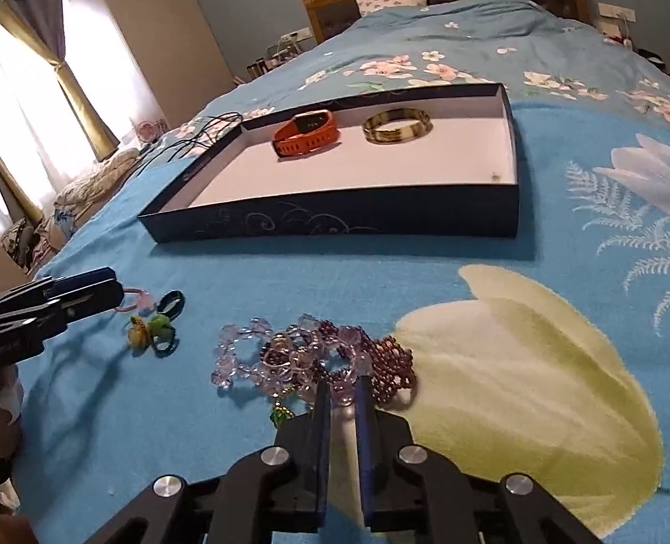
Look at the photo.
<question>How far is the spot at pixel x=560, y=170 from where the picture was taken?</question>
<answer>About 18.7 cm.</answer>
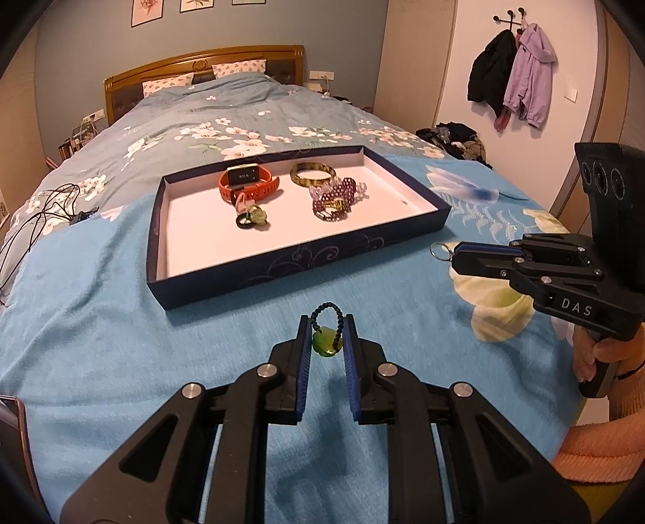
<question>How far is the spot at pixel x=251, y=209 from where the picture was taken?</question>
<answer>About 23.3 cm.</answer>
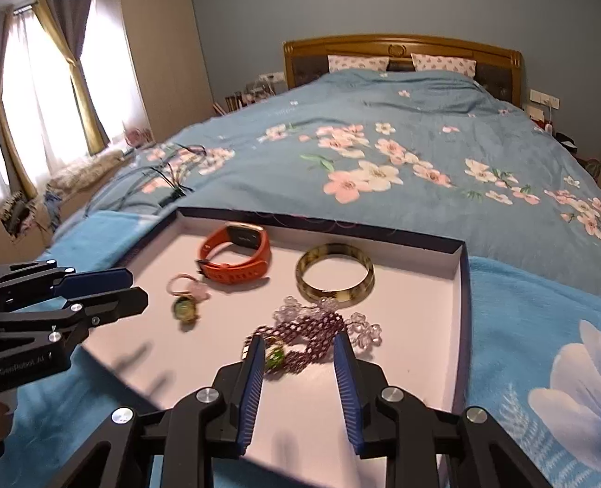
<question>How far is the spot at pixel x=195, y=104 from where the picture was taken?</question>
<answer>About 242.0 cm.</answer>
